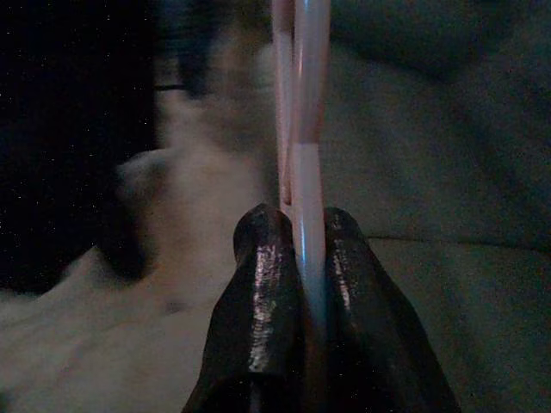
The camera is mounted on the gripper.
Work out which of the surface at column 473, row 77 and the surface at column 304, row 249 is closer to the camera.
Options: the surface at column 304, row 249 | the surface at column 473, row 77
Answer:
the surface at column 304, row 249
Estimate the camera's range to the surface at column 350, row 262.
Options: 6.7 cm | 32.2 cm | 11.3 cm | 19.1 cm
Answer:
6.7 cm
Is the separation between the surface at column 373, row 278 and the camera under 10 cm?
Options: No | Yes
Answer:
Yes
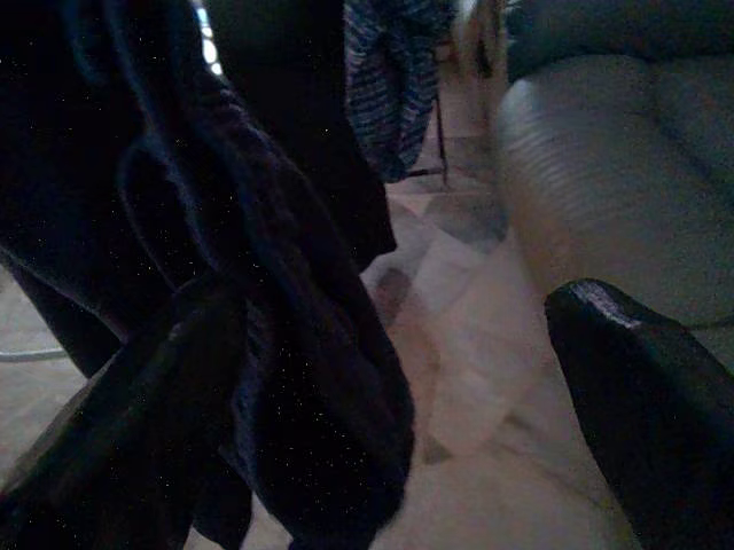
Work out which of the surface at column 515, row 400 and the surface at column 369, row 307 is closer to the camera.
Options: the surface at column 369, row 307 | the surface at column 515, row 400
Answer:
the surface at column 369, row 307
Estimate the camera's range to the surface at column 496, row 485.
Options: 50.9 cm | 74.6 cm
Answer:
74.6 cm
Is the separation between the surface at column 78, row 415 and the camera under 8 cm?
Options: Yes | No
Answer:
Yes
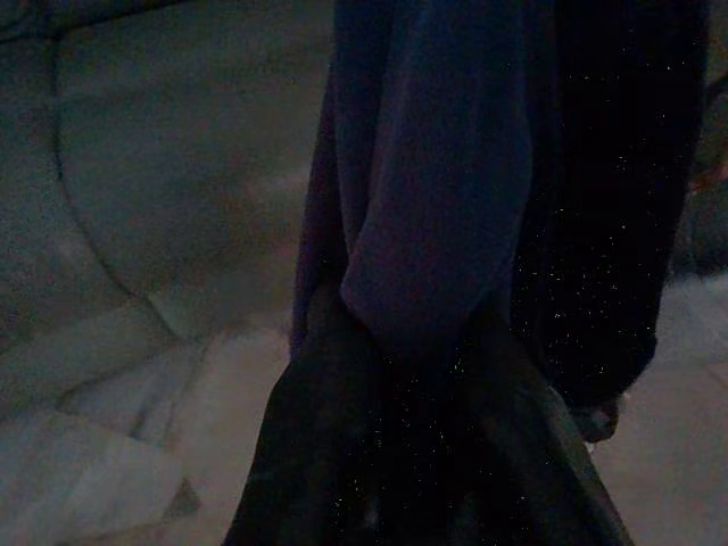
Work out which of the surface at column 50, row 278 and the surface at column 223, row 361 is closer to the camera.
Options: the surface at column 50, row 278 | the surface at column 223, row 361
Answer:
the surface at column 50, row 278
Estimate the camera's range to the surface at column 124, row 398.
Options: 147.0 cm | 509.2 cm | 273.6 cm | 79.0 cm
Answer:
79.0 cm
Is the separation between the surface at column 163, row 115 and the camera under 100 cm?
Options: Yes | No
Answer:
Yes
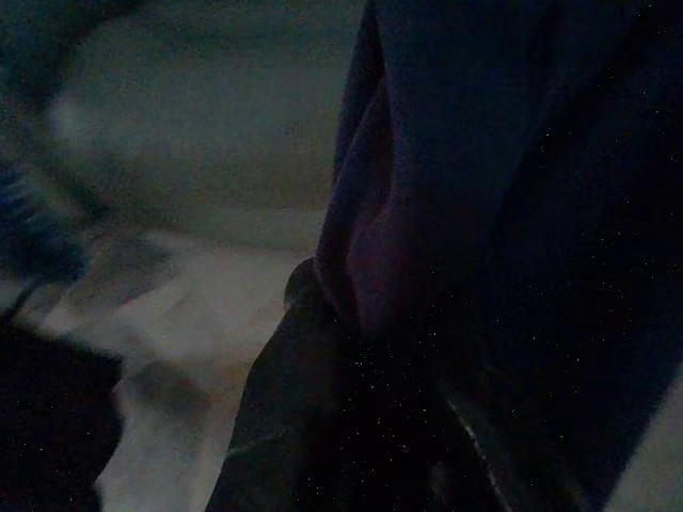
Work out which of the surface at column 398, row 333 and the surface at column 515, row 273 is closer to the camera.
Options: the surface at column 515, row 273 | the surface at column 398, row 333
Answer:
the surface at column 398, row 333
Estimate the camera's range to the surface at column 573, row 194.
Options: 8.2 cm | 18.2 cm | 12.2 cm
Answer:
8.2 cm
Is the separation between the surface at column 512, row 322 and the camera under 19 cm?
Options: No | Yes
Answer:
Yes
